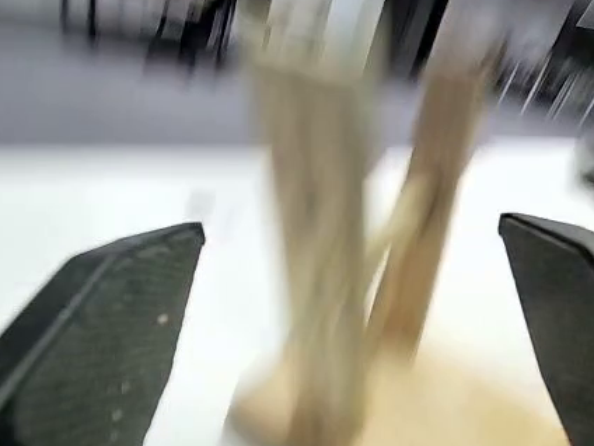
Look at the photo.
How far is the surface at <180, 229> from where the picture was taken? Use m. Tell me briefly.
0.093 m from the camera.

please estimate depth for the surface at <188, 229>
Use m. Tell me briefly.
The surface at <188, 229> sits about 0.096 m away.

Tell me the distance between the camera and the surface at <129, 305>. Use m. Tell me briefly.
Looks like 0.070 m.

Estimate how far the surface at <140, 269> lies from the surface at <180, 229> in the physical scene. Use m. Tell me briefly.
I'd say 0.021 m.

